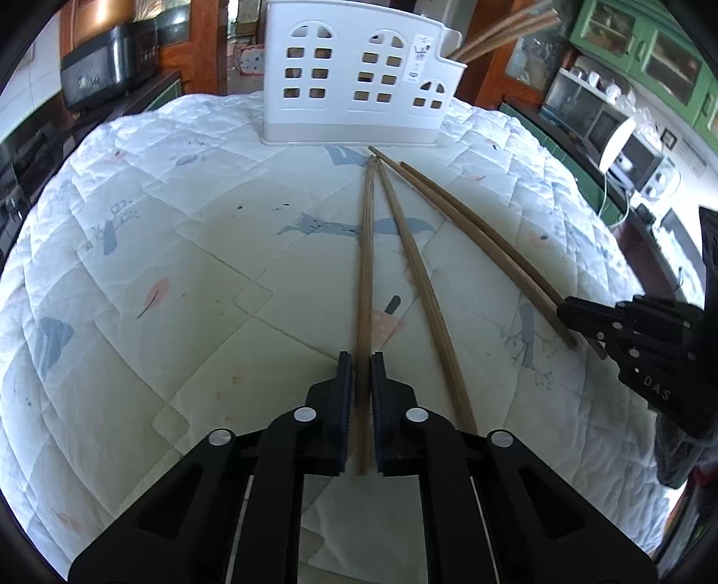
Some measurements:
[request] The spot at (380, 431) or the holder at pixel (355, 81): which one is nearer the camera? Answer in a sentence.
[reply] Between the holder at pixel (355, 81) and the spot at (380, 431), the nearer to the camera turns out to be the spot at (380, 431).
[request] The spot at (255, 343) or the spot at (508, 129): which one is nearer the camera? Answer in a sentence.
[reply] Between the spot at (508, 129) and the spot at (255, 343), the nearer to the camera turns out to be the spot at (255, 343).
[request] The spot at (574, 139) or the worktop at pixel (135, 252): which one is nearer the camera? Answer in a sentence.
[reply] Between the worktop at pixel (135, 252) and the spot at (574, 139), the nearer to the camera turns out to be the worktop at pixel (135, 252).
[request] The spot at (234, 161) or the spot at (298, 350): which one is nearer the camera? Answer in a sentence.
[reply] Between the spot at (298, 350) and the spot at (234, 161), the nearer to the camera turns out to be the spot at (298, 350).
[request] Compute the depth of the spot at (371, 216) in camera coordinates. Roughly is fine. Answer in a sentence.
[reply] The distance between the lens and the spot at (371, 216) is 7in.
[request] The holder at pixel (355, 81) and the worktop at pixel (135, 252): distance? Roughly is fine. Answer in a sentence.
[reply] The distance from the holder at pixel (355, 81) to the worktop at pixel (135, 252) is 9in.
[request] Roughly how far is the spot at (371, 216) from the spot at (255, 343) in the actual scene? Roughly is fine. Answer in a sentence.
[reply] Measured point to point, the spot at (371, 216) and the spot at (255, 343) are 4in apart.
